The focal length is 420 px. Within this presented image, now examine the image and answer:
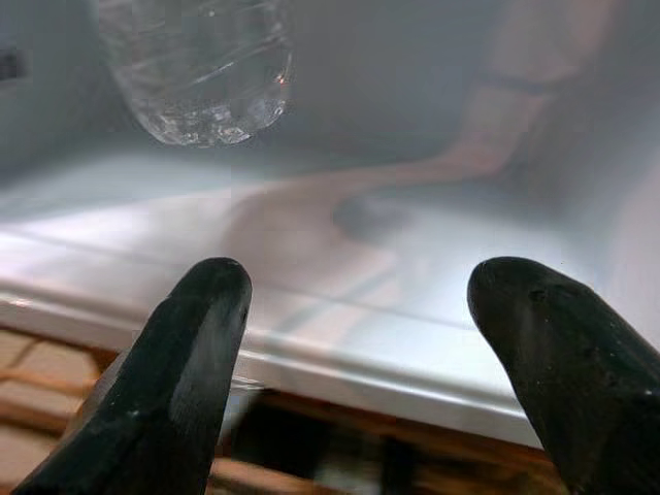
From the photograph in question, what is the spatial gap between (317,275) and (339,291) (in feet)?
0.047

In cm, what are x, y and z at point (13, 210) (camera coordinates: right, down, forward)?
(-17.0, -1.8, 22.3)

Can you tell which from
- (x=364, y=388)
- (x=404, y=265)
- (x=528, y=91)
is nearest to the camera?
(x=364, y=388)

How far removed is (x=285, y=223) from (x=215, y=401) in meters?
0.161

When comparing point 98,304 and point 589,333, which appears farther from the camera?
point 98,304

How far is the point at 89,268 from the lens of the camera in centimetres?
19.5

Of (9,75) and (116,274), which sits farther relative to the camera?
(9,75)

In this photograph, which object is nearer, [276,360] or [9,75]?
[276,360]

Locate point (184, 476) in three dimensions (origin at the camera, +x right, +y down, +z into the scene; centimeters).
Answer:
(-2.3, 3.6, 6.4)

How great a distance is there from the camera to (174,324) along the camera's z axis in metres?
0.069

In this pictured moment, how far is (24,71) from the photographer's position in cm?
25.4

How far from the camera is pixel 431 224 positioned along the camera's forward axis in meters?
0.242

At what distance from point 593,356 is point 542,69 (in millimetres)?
259

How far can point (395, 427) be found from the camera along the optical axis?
19.4cm

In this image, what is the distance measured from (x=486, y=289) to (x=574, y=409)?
0.032 meters

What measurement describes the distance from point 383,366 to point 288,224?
3.86 inches

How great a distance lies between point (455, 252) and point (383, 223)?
0.043 metres

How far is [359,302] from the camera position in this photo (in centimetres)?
19.2

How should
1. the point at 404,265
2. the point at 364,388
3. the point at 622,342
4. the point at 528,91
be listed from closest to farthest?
the point at 622,342
the point at 364,388
the point at 404,265
the point at 528,91

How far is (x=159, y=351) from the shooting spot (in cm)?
6.4

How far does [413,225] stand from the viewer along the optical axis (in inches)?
9.45

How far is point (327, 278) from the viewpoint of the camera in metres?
0.202

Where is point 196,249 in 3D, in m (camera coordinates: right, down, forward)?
(-0.068, 0.003, 0.210)
